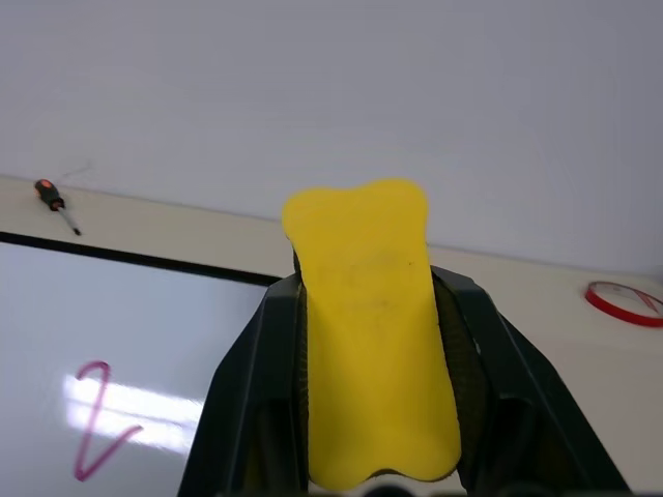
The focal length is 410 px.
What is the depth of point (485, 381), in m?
0.07
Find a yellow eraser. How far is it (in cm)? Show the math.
Position in the image: (371, 331)
Endpoints: (356, 188), (386, 470)
Size in the image = √((386 - 356)² + (470 - 188)²) = 284 px
True size ≈ 6.5 cm
Depth = focal length × true size / size in the image = 410 × 6.5 / 284 = 9.4 cm
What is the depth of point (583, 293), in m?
0.52
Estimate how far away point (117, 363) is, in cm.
14.5
